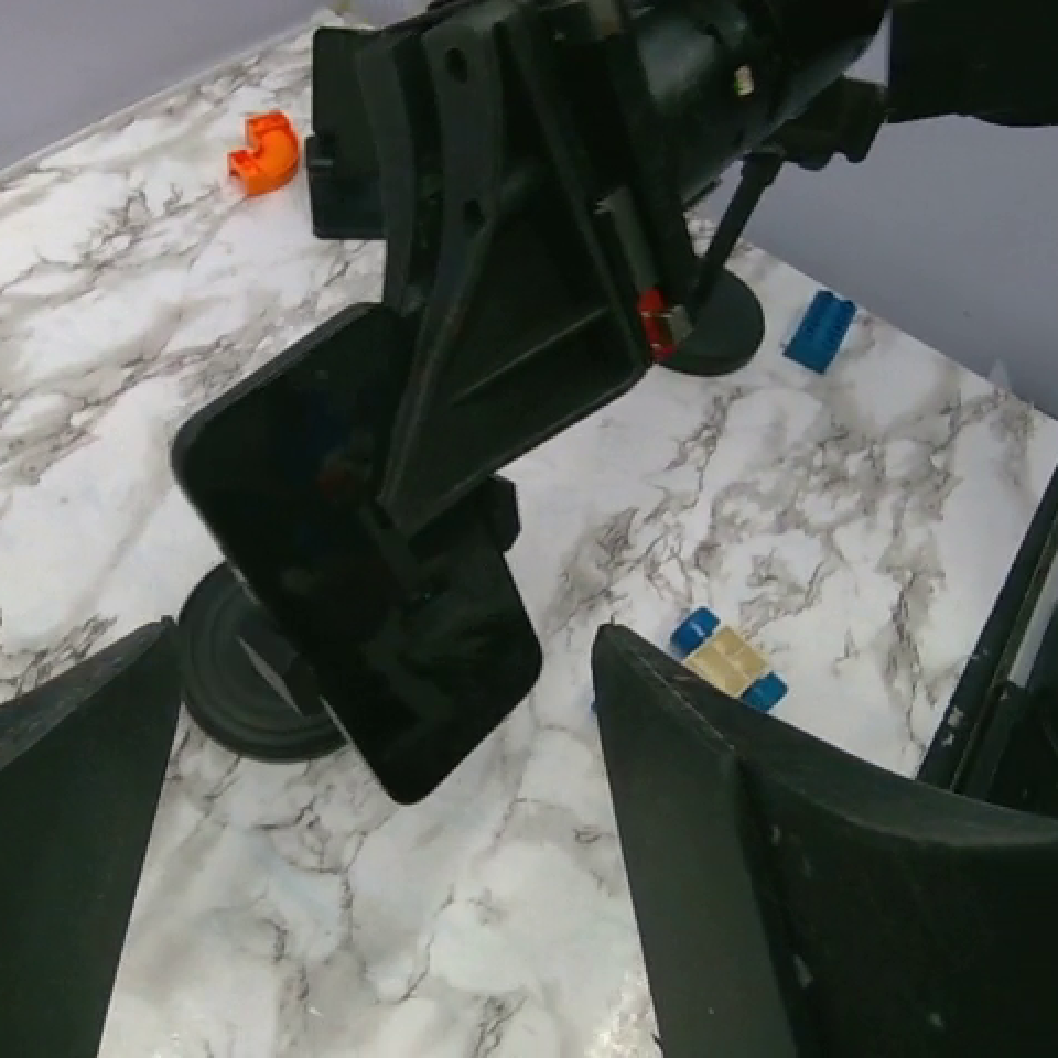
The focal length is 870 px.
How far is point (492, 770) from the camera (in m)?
0.431
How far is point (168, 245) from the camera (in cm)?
59.8
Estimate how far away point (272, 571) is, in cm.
22.4
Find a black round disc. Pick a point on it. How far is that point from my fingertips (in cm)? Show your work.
Where the fingertips would meet: pixel (385, 648), depth ≈ 14.9 cm
Black round disc: pixel (228, 695), depth ≈ 42.1 cm
Ahead = object depth − fingertip depth = 42.1 − 14.9 = 27.2 cm
Right of the fingertips ≈ -8.8 cm
Down from the fingertips ≈ 5.7 cm
Straight-line distance = √(ahead² + right² + down²) = √(27.2² + (-8.8)² + 5.7²) = 29.2 cm
